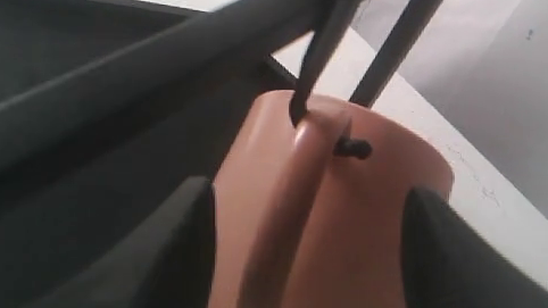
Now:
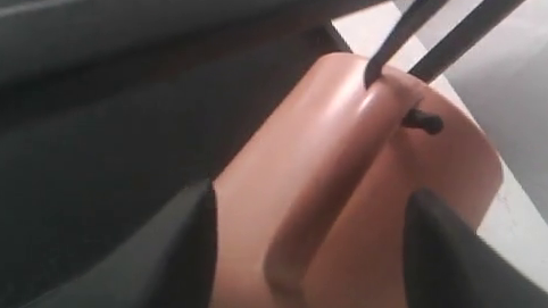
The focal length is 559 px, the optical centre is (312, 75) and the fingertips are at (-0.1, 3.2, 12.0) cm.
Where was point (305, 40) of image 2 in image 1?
[248, 79]
